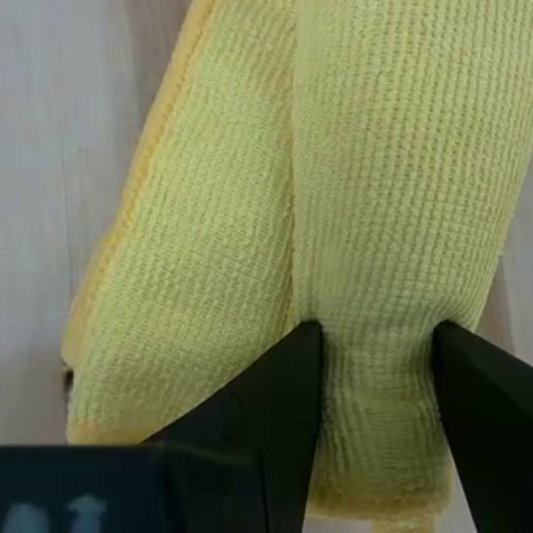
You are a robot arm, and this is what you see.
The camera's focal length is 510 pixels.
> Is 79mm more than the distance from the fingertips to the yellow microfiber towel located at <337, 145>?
yes
